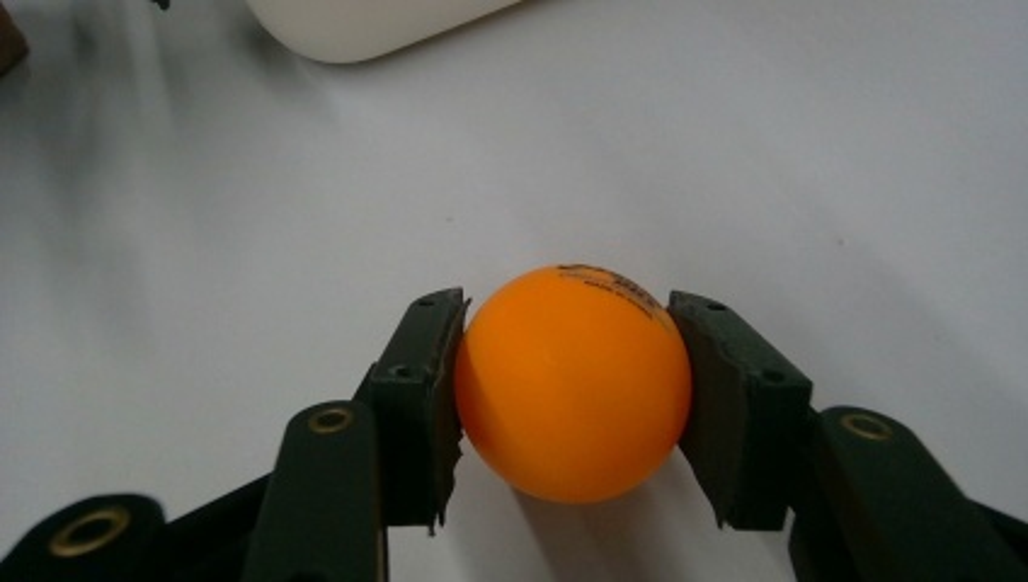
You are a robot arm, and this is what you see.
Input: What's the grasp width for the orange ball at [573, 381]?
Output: About 3.2 cm.
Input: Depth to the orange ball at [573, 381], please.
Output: About 6.4 cm.
